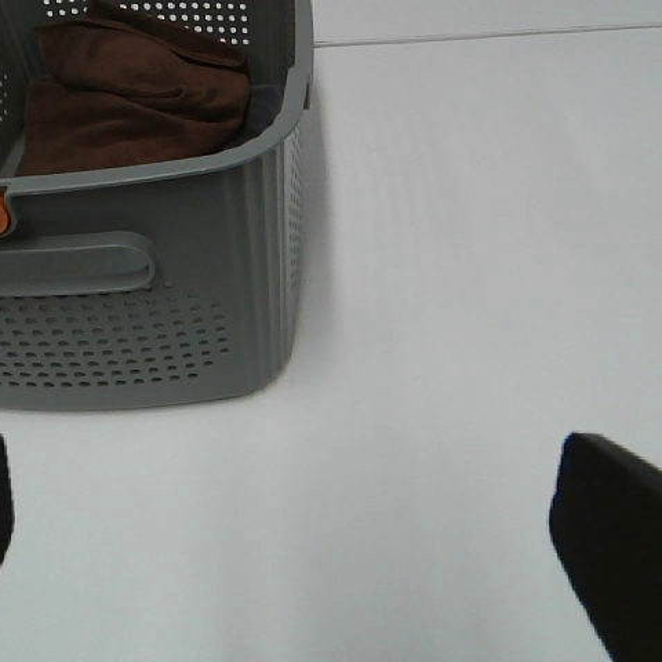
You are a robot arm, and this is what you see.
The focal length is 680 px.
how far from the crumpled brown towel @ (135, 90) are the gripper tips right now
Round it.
Around 43 cm
